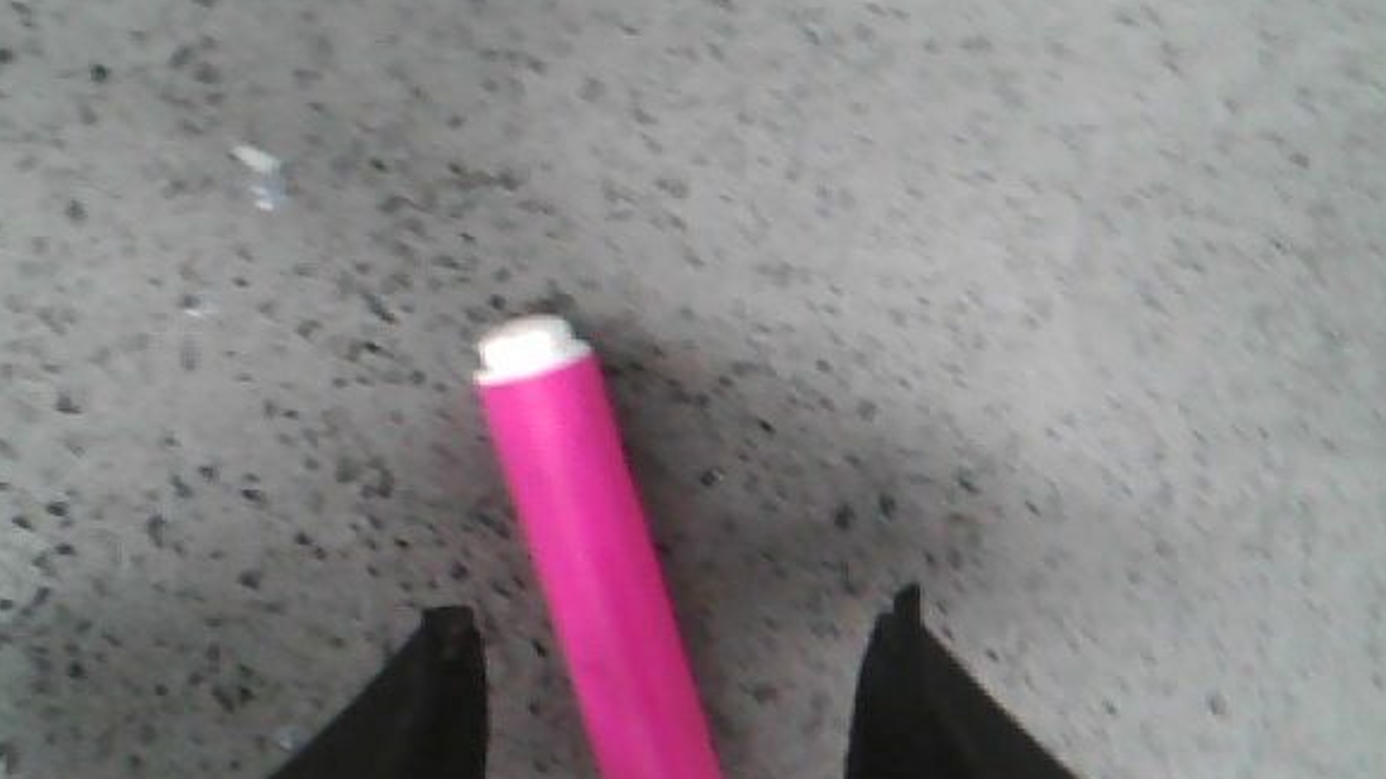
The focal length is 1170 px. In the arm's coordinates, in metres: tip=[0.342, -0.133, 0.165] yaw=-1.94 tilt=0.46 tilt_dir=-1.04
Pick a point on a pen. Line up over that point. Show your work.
Pen: pixel (608, 622)
Where the gripper would land: (584, 613)
Gap right in the picture ~ 0.003 m
Gap up in the picture ~ -0.002 m
Picture right, in the arm's axes = (cos(yaw), sin(yaw)) = (cos(-1.94), sin(-1.94)) = (-0.361, -0.933)
Picture up, in the arm's axes = (-sin(yaw), cos(yaw)) = (0.933, -0.361)
Move = gap right * picture right + gap up * picture up = 0.003 * (-0.361, -0.933) + (-0.002) * (0.933, -0.361) = (-0.003, -0.002) m
Target = tip + move = (0.342, -0.133) + (-0.003, -0.002) = (0.339, -0.135) m
Distance to move = sqrt((-0.003)**2 + (-0.002)**2) = 0.004 m
Lined up before moving (within 0.02 m)? 0.004 < 0.02, so yes
